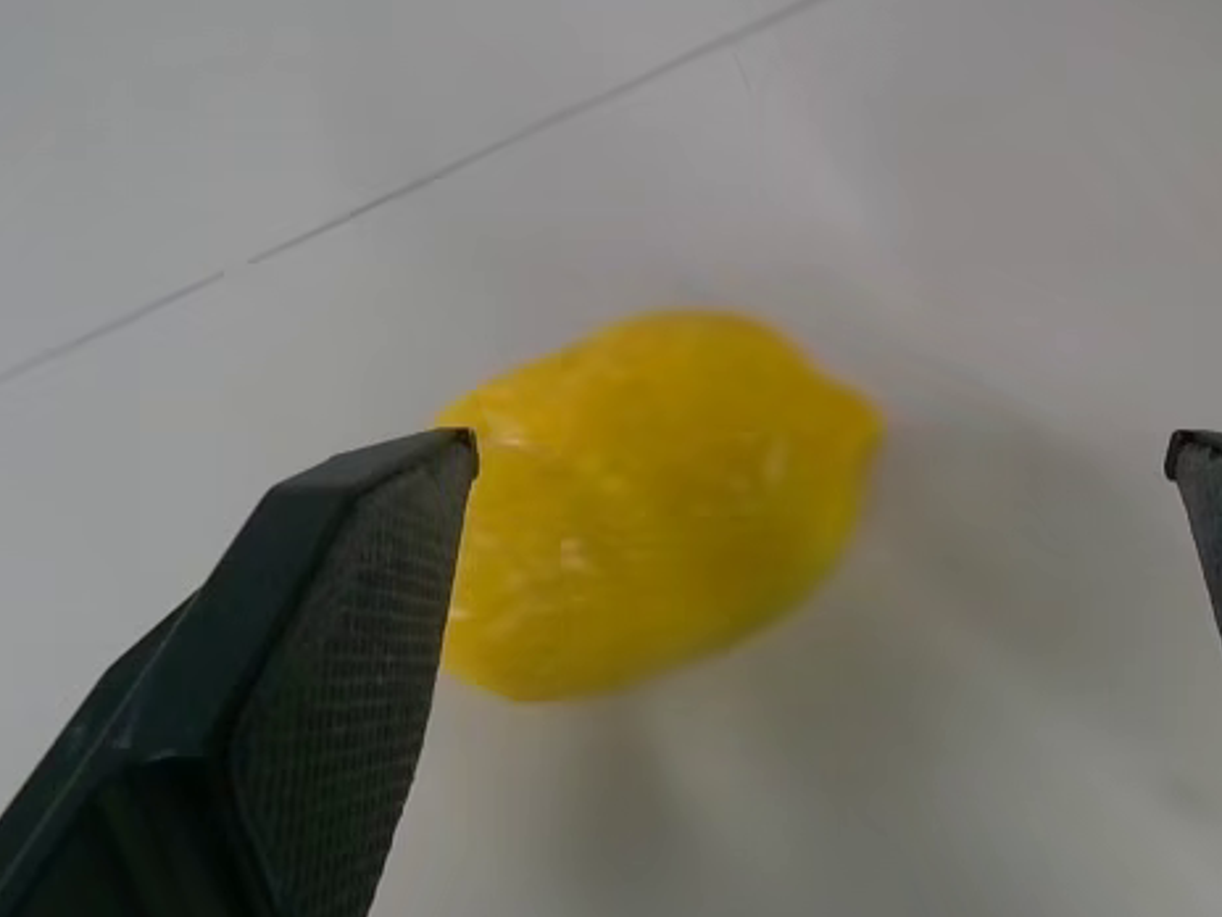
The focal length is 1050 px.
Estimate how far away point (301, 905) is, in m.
0.065
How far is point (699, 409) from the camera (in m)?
0.143
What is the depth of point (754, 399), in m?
0.144
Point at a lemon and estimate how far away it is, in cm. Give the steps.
Position in the image: (657, 499)
Edge pixels: (657, 314), (665, 670)
Apparent size = √((665 − 657)² + (670 − 314)²) = 356 px
True size ≈ 5.1 cm
Distance = focal length × true size / apparent size = 1050 × 5.1 / 356 = 15.0 cm
